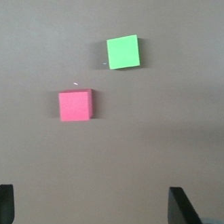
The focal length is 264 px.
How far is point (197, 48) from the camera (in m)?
0.57
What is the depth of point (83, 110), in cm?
55.8
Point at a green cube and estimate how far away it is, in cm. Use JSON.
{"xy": [123, 51], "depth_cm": 53.2}
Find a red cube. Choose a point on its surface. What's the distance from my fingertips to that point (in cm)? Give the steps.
Where the fingertips would meet: pixel (91, 200), depth ≈ 16.4 cm
Red cube: pixel (74, 105), depth ≈ 55.8 cm
Ahead = object depth − fingertip depth = 55.8 − 16.4 = 39.4 cm
Right of the fingertips ≈ -6.1 cm
Down from the fingertips ≈ -5.2 cm
Distance = √(ahead² + right² + down²) = √(39.4² + (-6.1)² + (-5.2)²) = 40.2 cm
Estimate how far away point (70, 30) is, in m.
0.58
